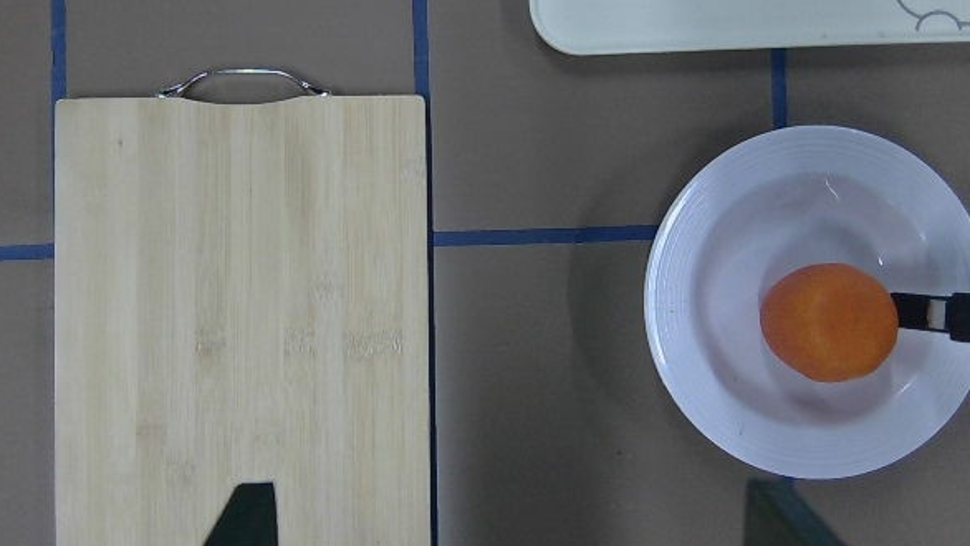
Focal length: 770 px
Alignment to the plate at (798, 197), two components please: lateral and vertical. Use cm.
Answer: 21.7cm right, then 3.7cm up
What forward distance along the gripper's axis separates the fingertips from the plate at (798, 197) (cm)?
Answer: 35.1cm
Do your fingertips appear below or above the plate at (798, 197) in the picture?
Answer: below
